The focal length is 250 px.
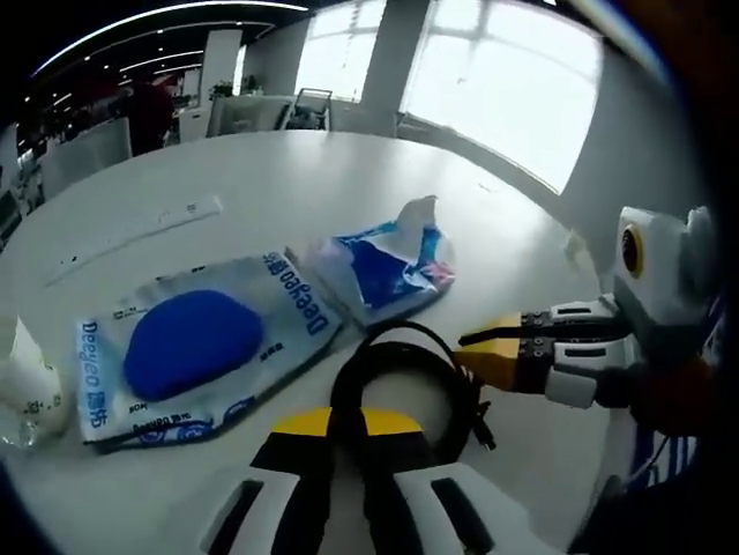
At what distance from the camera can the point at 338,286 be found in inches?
7.98

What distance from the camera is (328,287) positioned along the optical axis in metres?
0.206

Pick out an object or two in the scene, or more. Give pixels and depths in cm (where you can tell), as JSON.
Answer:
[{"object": "blue tissue pack", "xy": [386, 260], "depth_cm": 20.3}, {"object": "white ruler", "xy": [133, 224]}, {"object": "round white table", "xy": [289, 161], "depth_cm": 40.5}, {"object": "coiled black cable", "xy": [407, 369]}]

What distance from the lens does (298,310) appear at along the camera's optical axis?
0.593ft

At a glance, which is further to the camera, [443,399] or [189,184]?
[189,184]

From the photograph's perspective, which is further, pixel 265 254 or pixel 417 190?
pixel 417 190

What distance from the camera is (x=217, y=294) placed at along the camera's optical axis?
0.560ft

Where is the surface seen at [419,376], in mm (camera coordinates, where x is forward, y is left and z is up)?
(168, -44, -62)

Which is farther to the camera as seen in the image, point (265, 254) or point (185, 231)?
point (185, 231)

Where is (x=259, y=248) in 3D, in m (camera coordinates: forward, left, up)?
(0.231, 0.102, 0.044)

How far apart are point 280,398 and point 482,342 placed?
13.2 centimetres

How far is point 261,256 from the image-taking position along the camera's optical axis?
201mm

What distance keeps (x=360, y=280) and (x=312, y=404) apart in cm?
10.1

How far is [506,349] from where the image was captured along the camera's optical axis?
11.8 centimetres

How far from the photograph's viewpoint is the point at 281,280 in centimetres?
19.2

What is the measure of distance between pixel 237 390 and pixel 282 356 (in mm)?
39

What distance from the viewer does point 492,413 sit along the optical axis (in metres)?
0.152

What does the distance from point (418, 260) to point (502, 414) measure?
15.8 centimetres
